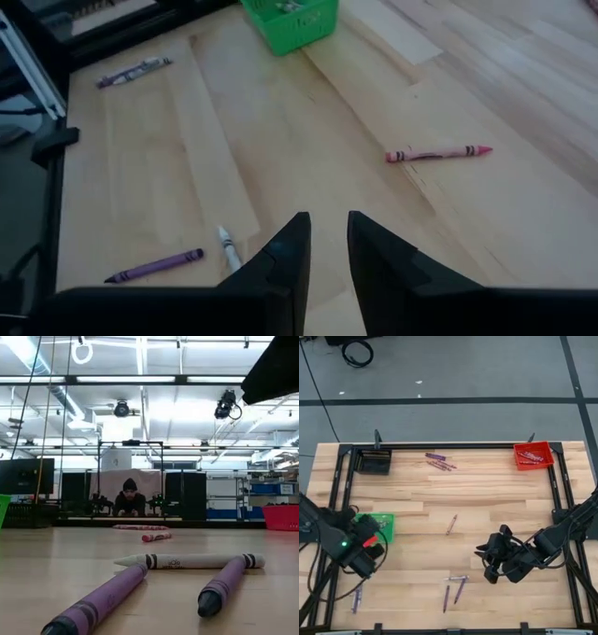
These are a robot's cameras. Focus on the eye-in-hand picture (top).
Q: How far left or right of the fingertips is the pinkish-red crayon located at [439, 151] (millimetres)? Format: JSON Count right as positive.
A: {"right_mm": 115}
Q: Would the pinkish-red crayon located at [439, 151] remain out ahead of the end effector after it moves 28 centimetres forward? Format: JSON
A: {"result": false}
